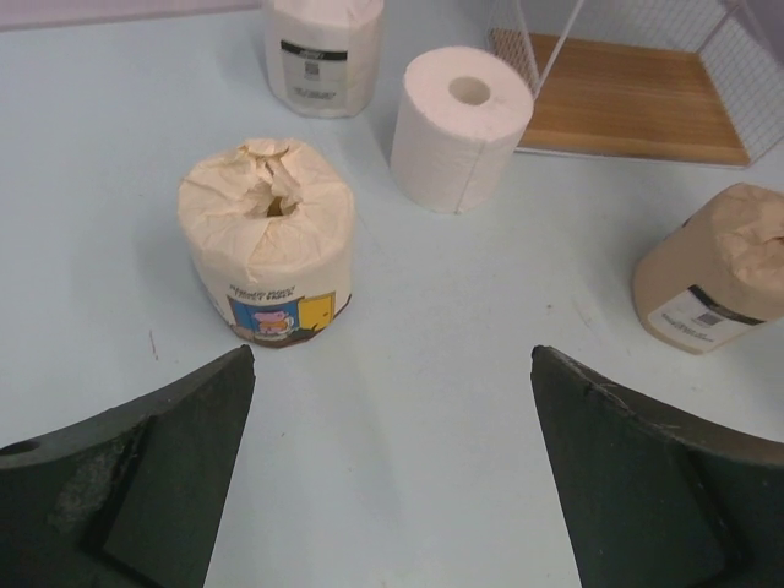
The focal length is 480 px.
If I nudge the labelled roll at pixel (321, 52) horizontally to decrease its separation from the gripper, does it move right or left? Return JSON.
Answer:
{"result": "right"}
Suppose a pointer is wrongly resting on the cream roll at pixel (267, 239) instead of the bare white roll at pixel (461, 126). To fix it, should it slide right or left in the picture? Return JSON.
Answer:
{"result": "right"}
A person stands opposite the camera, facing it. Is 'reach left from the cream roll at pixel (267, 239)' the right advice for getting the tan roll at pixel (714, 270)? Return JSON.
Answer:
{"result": "yes"}
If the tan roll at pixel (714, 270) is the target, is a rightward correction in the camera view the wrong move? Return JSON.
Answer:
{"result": "no"}
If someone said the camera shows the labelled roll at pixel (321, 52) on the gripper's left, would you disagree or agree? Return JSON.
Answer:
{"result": "agree"}
